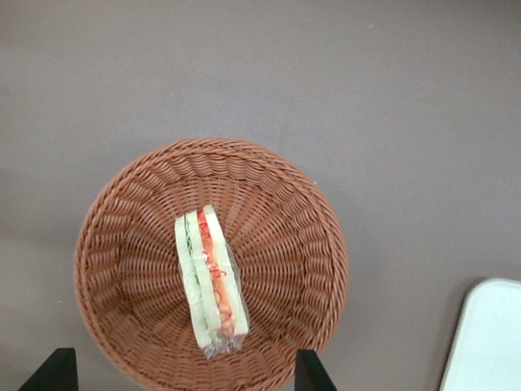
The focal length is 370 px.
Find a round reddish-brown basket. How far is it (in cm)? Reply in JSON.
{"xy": [118, 288], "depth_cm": 44.2}
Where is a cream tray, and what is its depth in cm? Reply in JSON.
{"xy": [487, 375], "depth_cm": 46.3}
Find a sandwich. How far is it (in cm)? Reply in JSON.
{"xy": [210, 283], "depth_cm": 35.1}
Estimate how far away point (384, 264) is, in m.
0.449
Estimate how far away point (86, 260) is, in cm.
39.7
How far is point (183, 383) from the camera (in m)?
0.427
